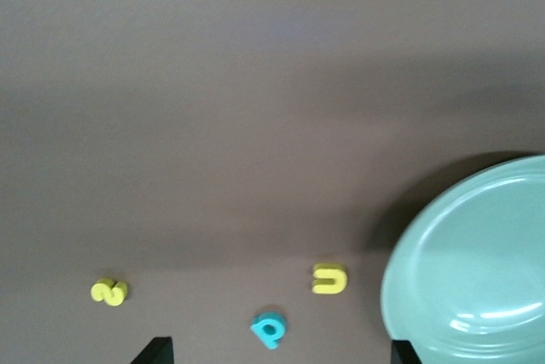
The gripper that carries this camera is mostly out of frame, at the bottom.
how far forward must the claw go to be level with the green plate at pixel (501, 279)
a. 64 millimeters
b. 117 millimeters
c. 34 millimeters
b
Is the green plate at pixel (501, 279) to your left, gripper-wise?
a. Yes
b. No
b
